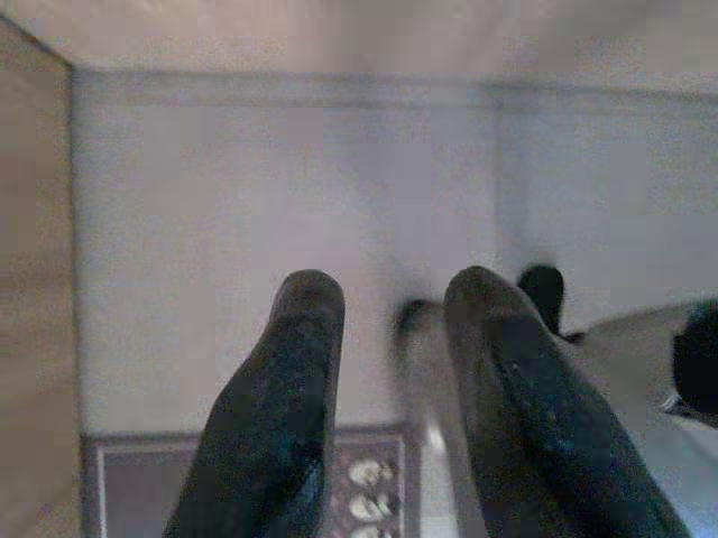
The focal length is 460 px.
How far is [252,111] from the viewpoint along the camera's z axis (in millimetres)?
584

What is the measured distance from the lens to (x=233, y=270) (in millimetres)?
603

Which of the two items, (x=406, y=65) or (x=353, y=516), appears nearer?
(x=406, y=65)

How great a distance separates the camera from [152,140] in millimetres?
581

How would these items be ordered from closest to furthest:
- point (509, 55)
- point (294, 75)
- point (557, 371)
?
point (557, 371) < point (509, 55) < point (294, 75)

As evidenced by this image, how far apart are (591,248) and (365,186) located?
33.8cm

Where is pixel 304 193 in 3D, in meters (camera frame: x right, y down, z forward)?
(-0.077, -0.098, 0.601)

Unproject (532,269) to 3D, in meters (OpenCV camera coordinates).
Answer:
(0.241, 0.004, 0.634)

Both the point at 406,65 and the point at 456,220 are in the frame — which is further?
the point at 456,220

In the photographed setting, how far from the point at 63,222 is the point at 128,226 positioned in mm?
72

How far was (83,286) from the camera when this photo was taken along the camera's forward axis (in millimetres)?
587

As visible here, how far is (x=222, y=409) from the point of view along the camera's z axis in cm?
6.1

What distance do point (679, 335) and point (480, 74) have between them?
15.33 inches

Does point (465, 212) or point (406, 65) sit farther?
point (465, 212)

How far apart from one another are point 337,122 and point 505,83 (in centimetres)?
22.9

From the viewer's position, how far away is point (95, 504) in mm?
610

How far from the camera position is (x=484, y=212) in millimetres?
628

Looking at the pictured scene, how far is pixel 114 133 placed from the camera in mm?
577

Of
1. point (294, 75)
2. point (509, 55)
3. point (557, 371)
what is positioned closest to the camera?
point (557, 371)

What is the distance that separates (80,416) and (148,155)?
360mm

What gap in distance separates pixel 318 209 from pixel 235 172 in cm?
11.9

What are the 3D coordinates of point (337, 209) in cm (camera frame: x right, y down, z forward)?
(-3.4, -7.8, 60.8)

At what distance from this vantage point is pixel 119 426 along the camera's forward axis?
23.88 inches
